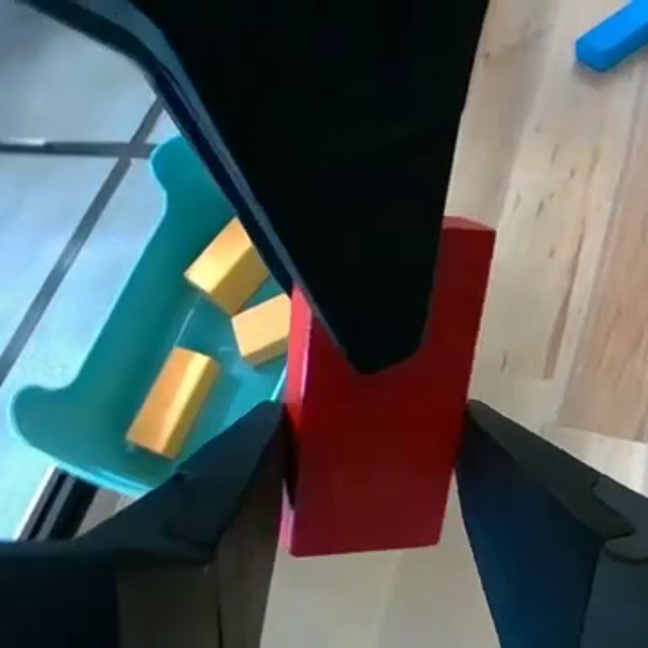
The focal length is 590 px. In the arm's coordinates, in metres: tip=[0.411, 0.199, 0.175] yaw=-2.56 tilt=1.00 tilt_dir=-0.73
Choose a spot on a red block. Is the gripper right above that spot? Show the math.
Red block: at (375, 405)
Where the gripper would land: (374, 431)
Offset right in the image: about 0.006 m
Offset up in the image: about -0.004 m
Image right, in the arm's axes = (cos(yaw), sin(yaw)) = (cos(-2.56), sin(-2.56)) = (-0.836, -0.549)
Image up, in the arm's axes = (-sin(yaw), cos(yaw)) = (0.549, -0.836)
Move = offset right * image right + offset up * image up = 0.006 * (-0.836, -0.549) + (-0.004) * (0.549, -0.836) = (-0.007, 0.000) m
Target = tip + move = (0.411, 0.199) + (-0.007, 0.000) = (0.404, 0.199) m
Distance to move = sqrt((-0.007)^2 + 0.000^2) = 0.007 m
Lined up (within 0.02 m)? 0.007 < 0.02, so yes
